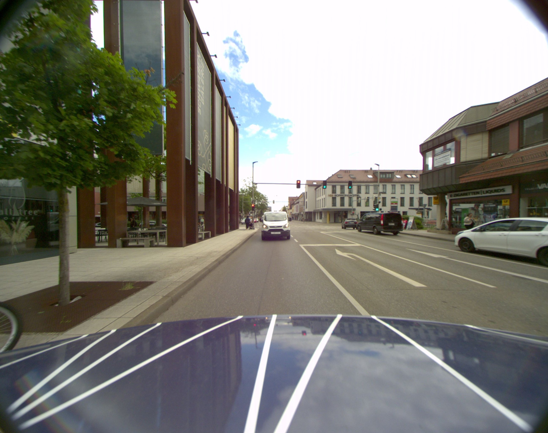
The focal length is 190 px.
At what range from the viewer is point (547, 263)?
573cm

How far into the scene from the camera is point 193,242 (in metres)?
10.7

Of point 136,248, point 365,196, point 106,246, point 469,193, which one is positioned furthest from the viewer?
point 365,196

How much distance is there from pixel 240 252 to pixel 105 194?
6049mm

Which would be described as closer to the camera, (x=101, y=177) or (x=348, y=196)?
(x=101, y=177)

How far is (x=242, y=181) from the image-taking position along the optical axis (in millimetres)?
69924

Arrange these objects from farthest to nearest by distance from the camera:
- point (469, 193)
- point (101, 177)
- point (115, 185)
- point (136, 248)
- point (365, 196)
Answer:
point (365, 196), point (469, 193), point (136, 248), point (115, 185), point (101, 177)

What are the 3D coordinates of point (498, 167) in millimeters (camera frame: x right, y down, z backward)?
(12727, -2894, -10952)

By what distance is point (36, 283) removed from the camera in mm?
4626

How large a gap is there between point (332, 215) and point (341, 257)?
46066 millimetres

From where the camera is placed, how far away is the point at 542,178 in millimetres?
9807

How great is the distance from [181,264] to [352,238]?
12.1 meters

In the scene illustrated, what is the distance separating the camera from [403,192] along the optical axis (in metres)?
48.8

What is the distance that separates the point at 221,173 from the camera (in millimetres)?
16656

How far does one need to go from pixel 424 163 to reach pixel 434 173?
70.5 inches

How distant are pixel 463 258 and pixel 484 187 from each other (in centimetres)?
828

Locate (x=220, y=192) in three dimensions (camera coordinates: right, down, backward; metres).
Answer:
(-4.81, -2.26, -17.00)

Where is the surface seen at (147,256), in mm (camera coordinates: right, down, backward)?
(-5140, 1539, -7772)

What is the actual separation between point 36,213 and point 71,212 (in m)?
0.95

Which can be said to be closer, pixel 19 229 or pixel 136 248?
pixel 19 229

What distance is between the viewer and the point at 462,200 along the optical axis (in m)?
13.9

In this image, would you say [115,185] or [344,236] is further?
[344,236]

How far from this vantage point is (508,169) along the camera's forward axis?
10.4 meters
